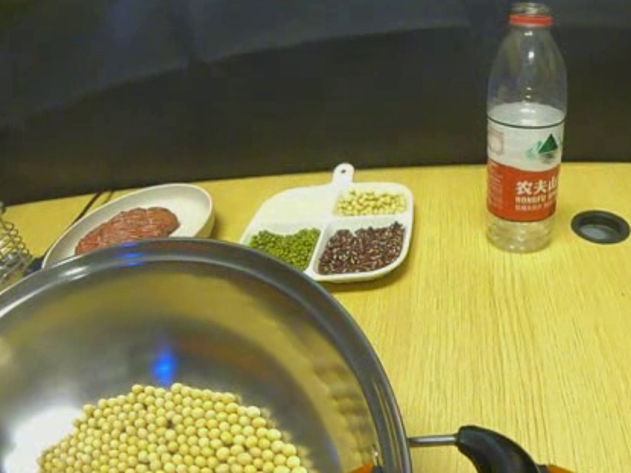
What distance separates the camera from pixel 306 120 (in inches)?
21.46

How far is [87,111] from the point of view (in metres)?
0.60

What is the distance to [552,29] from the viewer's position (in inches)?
16.01

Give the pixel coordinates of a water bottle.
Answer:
(526, 126)

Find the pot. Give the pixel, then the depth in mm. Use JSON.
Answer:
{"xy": [158, 321], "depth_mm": 253}

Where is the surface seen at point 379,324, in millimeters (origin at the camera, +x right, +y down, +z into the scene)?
(44, 71, 340)

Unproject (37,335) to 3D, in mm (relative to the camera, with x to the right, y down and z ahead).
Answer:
(-167, 58, 249)

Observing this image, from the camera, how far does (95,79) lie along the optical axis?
57.3 cm

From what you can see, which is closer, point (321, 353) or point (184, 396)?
point (321, 353)

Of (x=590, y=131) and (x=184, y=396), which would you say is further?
(x=590, y=131)

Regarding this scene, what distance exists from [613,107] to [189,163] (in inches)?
20.10

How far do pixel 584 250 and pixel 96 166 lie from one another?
0.63 metres

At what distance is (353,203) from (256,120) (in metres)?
0.18

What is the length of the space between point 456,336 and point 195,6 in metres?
0.48

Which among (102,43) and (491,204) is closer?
(491,204)

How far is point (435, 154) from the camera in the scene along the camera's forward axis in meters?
0.53

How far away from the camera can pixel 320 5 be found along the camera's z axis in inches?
18.22

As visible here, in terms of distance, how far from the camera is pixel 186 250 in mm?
237

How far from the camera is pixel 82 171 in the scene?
66.9 cm
